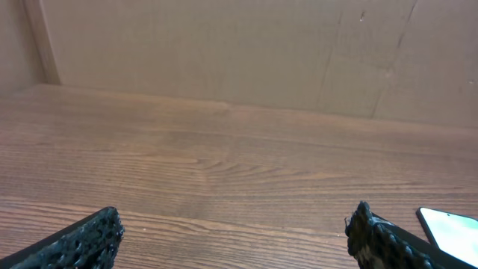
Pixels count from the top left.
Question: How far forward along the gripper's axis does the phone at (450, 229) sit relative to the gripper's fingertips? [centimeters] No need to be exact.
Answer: 15 centimeters.

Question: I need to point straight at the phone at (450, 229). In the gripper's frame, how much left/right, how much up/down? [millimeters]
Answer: Right 271 millimeters, down 172 millimeters.

